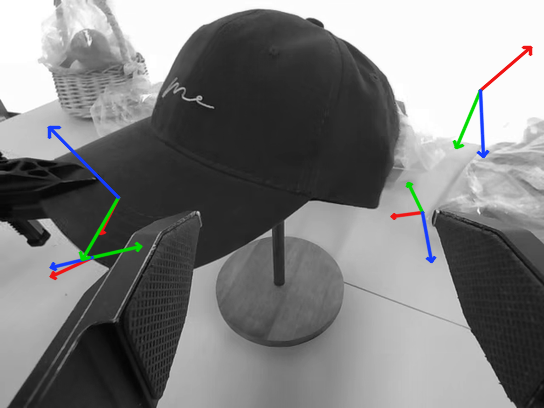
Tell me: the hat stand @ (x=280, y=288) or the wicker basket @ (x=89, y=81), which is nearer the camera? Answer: hat stand
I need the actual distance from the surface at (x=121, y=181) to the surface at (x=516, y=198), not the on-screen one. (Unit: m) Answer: 0.453
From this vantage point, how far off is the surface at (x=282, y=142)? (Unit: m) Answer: 0.193
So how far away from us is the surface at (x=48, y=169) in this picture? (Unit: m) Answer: 0.188
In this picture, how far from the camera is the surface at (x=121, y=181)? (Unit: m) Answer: 0.196
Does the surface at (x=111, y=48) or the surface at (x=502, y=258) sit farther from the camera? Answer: surface at (x=111, y=48)
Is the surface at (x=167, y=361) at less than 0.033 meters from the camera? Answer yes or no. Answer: No
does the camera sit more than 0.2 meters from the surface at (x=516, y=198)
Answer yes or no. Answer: Yes
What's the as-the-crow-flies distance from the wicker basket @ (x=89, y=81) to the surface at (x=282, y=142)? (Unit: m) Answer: 0.640
